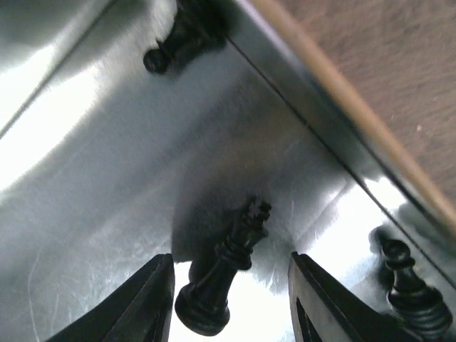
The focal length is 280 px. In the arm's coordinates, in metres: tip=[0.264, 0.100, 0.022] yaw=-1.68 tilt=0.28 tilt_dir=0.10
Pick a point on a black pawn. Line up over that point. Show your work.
Black pawn: at (418, 303)
Spot straight below the gripper: (231, 271)
Error right in the image ~ 0.061 m
Error up in the image ~ -0.008 m
Image right, in the arm's axes = (cos(yaw), sin(yaw)) = (cos(-1.68), sin(-1.68)) = (-0.109, -0.994)
Image up, in the arm's axes = (-sin(yaw), cos(yaw)) = (0.994, -0.109)
Move = error right * image right + error up * image up = 0.061 * (-0.109, -0.994) + (-0.008) * (0.994, -0.109) = (-0.015, -0.060) m
Goal = tip + move = (0.264, 0.100) + (-0.015, -0.060) = (0.249, 0.040) m
Length of the move = sqrt((-0.015)**2 + (-0.060)**2) = 0.062 m
Lined up already (within 0.02 m)? 0.062 >= 0.02, so no
